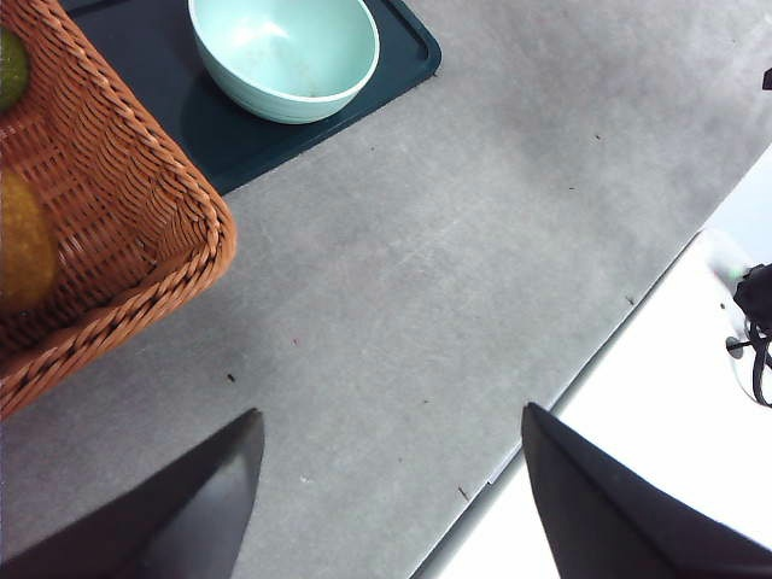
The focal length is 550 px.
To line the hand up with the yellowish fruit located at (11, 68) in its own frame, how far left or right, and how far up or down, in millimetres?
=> 200 millimetres to the left and 80 millimetres up
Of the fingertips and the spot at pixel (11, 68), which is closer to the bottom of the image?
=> the fingertips
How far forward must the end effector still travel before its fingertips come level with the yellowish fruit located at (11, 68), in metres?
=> 0.200 metres
